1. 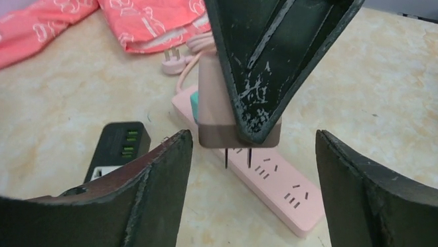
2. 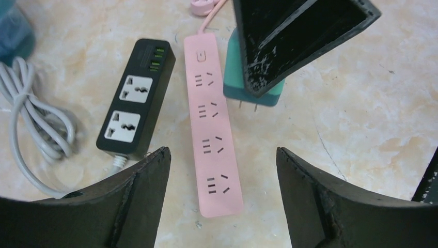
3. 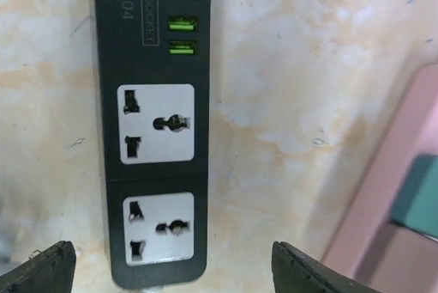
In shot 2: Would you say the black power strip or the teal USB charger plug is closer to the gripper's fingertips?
the teal USB charger plug
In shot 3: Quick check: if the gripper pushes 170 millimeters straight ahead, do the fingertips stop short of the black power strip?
no
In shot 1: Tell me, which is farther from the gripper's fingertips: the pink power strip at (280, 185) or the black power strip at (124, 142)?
the black power strip
